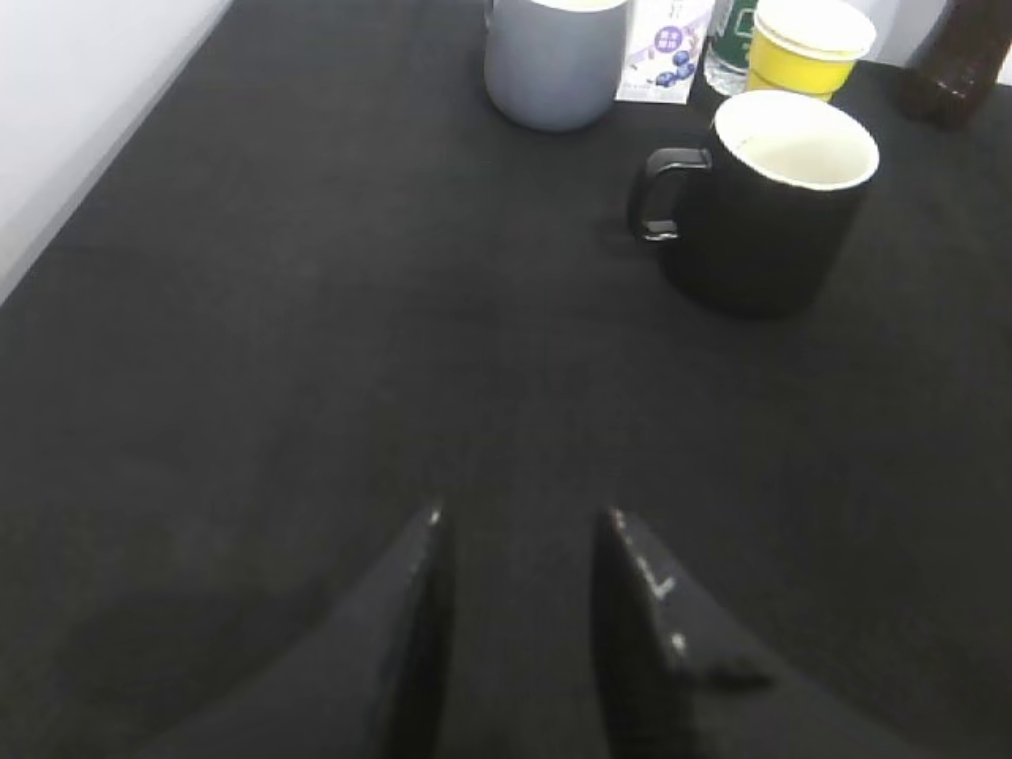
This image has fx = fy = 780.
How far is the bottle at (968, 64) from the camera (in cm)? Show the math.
Actual size ≈ 5.2 cm
Opposite edges: (932, 41), (994, 82)
Size in pixels = √((994 − 932)² + (82 − 41)²) = 74 px
Depth = focal length × actual size / size in pixels = 780 × 5.2 / 74 = 54.8 cm
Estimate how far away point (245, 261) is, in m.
0.40
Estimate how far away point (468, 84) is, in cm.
53.8
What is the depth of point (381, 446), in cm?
33.3
